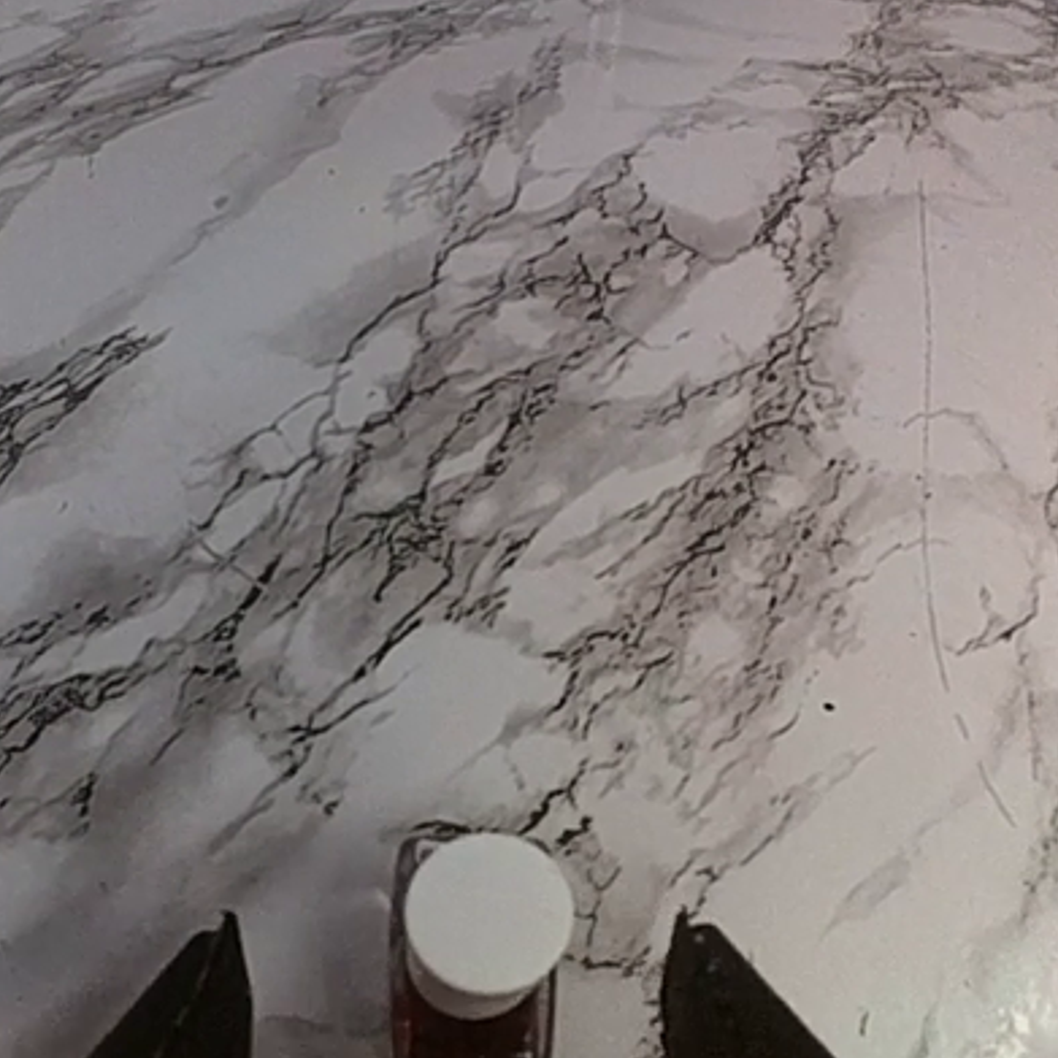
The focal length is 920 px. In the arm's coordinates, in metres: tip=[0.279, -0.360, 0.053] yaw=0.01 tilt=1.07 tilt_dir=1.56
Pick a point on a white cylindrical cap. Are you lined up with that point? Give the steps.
White cylindrical cap: pixel (488, 915)
Going straight down, the gripper lands at: (455, 975)
Gap right in the picture ≈ 0.002 m
Gap up in the picture ≈ 0.003 m
Picture right, in the arm's axes = (cos(yaw), sin(yaw)) = (cos(0.01), sin(0.01)) = (1.000, 0.010)
Picture up, in the arm's axes = (-sin(yaw), cos(yaw)) = (-0.010, 1.000)
Move = gap right * picture right + gap up * picture up = 0.002 * (1.000, 0.010) + 0.003 * (-0.010, 1.000) = (0.002, 0.003) m
Target = tip + move = (0.279, -0.360) + (0.002, 0.003) = (0.281, -0.357) m
Length of the move = sqrt(0.002^2 + 0.003^2) = 0.004 m
Lined up (within 0.02 m)? 0.004 < 0.02, so yes
